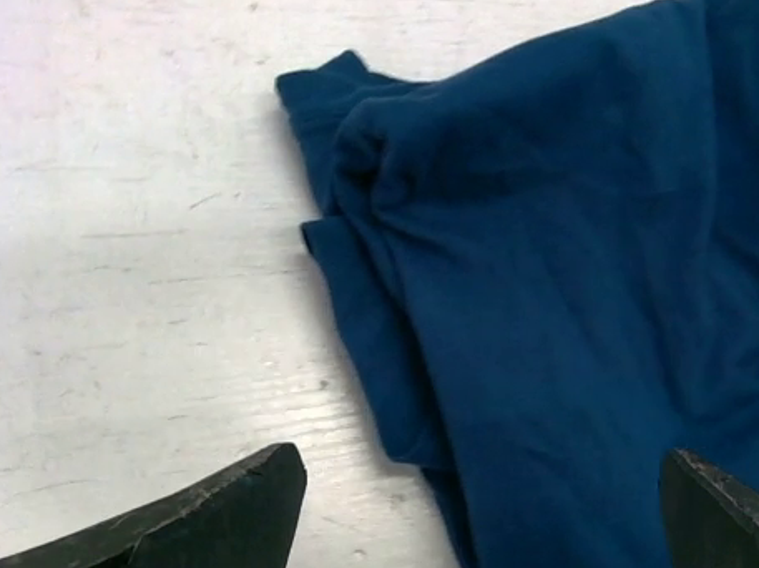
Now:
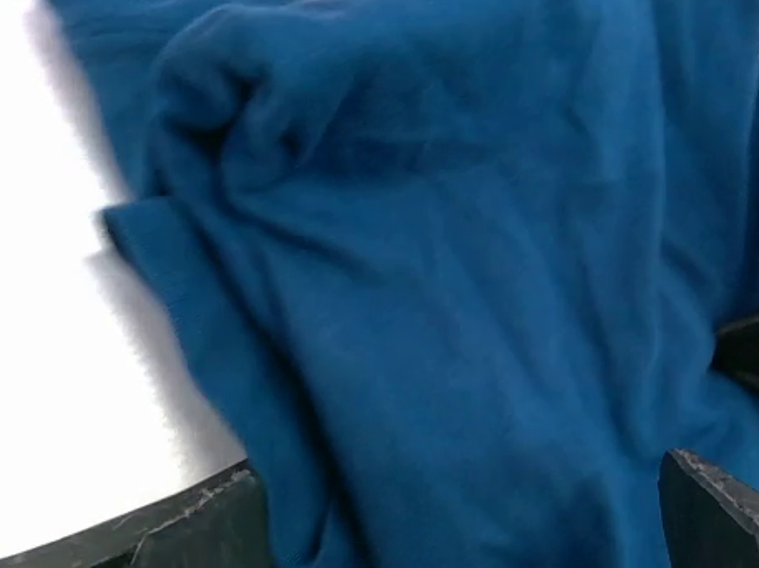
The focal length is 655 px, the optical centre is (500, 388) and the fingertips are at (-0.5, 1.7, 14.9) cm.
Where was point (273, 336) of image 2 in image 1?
[398, 302]
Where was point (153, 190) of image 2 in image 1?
[333, 211]
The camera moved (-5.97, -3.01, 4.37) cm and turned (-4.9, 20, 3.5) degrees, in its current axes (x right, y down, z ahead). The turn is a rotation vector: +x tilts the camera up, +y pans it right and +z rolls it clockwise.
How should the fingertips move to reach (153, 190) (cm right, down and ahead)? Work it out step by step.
In image 1: (333, 211)
Lens distortion: small
With the camera's turn undone = (333, 211) rotated by (4.9, -20, -3.5) degrees = (27, 131)
Shift in x = 27 - 153 = -126 px
Pixels from centre = 27 - 500 = -473 px
Depth = (focal length * move right - pixels from centre * move ahead) / shift = (655 * (-5.97) - (-473) * 4.37) / (-126) = (-3910.35 - (-2067.01)) / (-126) = -1843.34 / (-126) = 14.6 cm
Right of the camera = (x - centre x) * depth / focal length = (153 - 500) * 14.6 / 655 = -7.7 cm
Down from the camera = (y - centre y) * depth / focal length = (190 - 388) * 14.6 / 655 = -4.4 cm
From the fingertips = (right, down, depth) - fingertips = (-7.7, -4.4, 14.6) - (-0.5, 1.7, 14.9) = (-7.2, -6.1, -0.3) cm
Between the fingers? no
